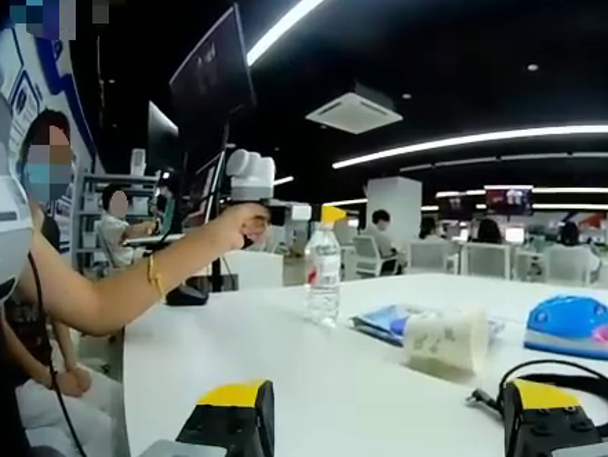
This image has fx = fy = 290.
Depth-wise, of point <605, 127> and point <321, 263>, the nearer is point <321, 263>.
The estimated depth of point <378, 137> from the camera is 4.81 m.
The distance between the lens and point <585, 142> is 3.02 m.
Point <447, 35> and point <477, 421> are 3.19 m apart.
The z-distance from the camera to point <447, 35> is 2.23 m.
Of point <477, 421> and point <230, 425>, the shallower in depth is point <230, 425>.
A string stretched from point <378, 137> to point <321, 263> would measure 4.80 m.
